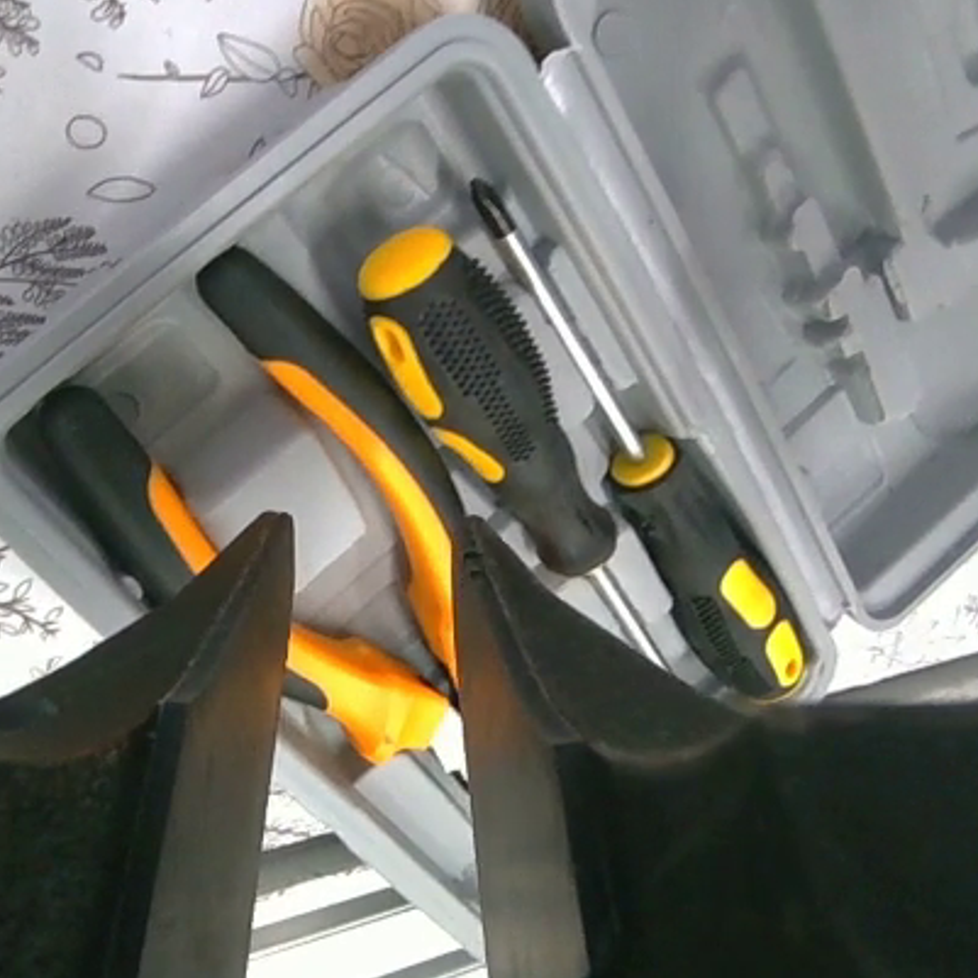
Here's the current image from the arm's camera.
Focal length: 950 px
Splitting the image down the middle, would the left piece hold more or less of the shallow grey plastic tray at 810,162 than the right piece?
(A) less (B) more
A
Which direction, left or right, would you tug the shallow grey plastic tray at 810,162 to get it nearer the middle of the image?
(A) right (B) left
B
